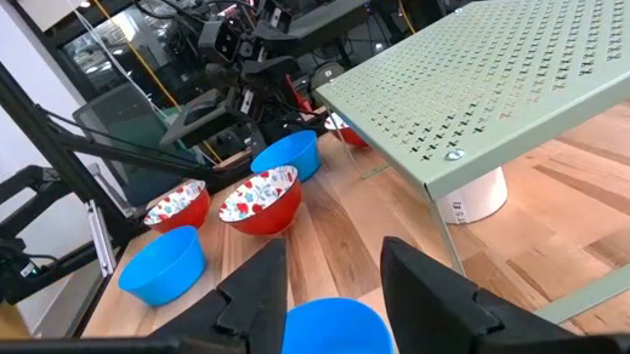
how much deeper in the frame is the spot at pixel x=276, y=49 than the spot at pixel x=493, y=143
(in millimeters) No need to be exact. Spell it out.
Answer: Three hundred seventy-four millimetres
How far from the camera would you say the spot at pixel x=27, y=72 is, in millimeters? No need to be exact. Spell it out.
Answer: Two thousand one hundred twenty-two millimetres
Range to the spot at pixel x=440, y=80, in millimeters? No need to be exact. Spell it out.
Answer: Three hundred nine millimetres
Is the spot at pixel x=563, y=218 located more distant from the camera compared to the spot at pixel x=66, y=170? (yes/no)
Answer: No
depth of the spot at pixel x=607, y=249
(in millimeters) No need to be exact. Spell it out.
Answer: Two hundred seventy-eight millimetres
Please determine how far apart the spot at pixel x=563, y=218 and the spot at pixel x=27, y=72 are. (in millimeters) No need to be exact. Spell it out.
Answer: Two thousand six hundred twenty millimetres
